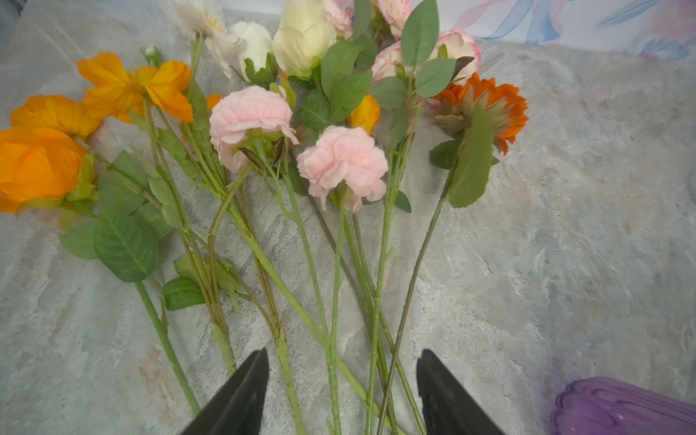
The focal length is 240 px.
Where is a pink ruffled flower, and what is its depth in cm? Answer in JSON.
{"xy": [344, 156], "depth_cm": 19.6}
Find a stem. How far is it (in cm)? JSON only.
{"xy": [158, 325], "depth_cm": 20.1}
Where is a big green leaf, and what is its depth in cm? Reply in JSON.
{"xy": [124, 240], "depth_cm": 20.4}
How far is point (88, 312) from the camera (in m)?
0.21
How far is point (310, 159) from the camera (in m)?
0.20
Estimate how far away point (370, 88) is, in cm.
27.1
